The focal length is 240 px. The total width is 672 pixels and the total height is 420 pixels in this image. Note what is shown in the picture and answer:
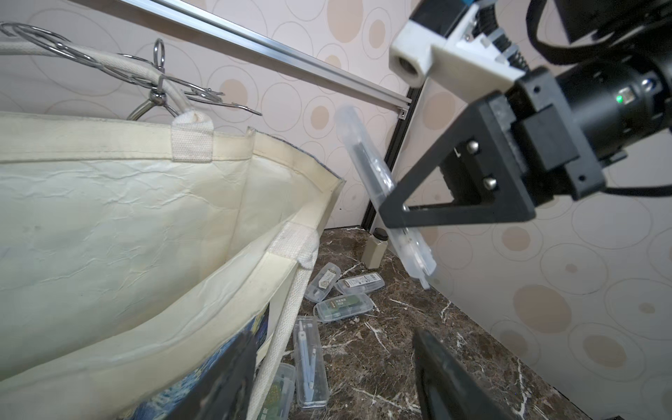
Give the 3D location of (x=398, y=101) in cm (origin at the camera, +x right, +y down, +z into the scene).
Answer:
(20.2, -31.3, 72.8)

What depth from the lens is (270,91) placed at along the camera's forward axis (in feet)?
1.74

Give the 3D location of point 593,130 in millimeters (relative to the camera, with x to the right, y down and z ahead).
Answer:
(139, -40, 125)

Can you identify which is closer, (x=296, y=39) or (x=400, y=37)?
(x=400, y=37)

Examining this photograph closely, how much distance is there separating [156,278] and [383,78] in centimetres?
69.7

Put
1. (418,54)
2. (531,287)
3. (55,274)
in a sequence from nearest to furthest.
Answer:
(418,54), (55,274), (531,287)

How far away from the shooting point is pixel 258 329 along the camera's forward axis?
0.607 ft

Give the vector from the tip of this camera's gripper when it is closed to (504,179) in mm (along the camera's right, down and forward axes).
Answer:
(88, -65, 26)

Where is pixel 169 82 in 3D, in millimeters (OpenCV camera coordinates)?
(-188, -137, 270)

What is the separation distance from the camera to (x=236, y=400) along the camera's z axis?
0.08m

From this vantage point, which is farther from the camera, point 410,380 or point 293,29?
point 293,29

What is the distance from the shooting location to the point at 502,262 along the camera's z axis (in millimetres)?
610

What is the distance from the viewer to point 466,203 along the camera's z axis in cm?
14.8

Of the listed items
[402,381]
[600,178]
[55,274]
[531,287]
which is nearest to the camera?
[600,178]

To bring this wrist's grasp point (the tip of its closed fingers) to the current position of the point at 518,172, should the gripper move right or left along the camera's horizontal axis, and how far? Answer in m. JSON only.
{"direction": "right", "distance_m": 0.094}

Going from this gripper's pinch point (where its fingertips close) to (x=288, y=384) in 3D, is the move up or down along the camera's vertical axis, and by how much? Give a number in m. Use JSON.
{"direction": "down", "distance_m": 0.182}

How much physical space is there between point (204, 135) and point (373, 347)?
42.7cm

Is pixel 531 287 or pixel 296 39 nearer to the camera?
pixel 296 39

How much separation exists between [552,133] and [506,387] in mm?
539

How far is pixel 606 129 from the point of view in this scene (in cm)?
12.4

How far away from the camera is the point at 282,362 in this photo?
0.37 metres

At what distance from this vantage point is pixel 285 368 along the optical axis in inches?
13.84

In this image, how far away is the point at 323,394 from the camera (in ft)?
1.11

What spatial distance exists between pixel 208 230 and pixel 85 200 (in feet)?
0.45

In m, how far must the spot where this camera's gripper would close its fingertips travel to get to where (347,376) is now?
0.35

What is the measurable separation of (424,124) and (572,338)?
2.032 feet

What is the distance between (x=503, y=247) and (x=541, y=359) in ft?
0.82
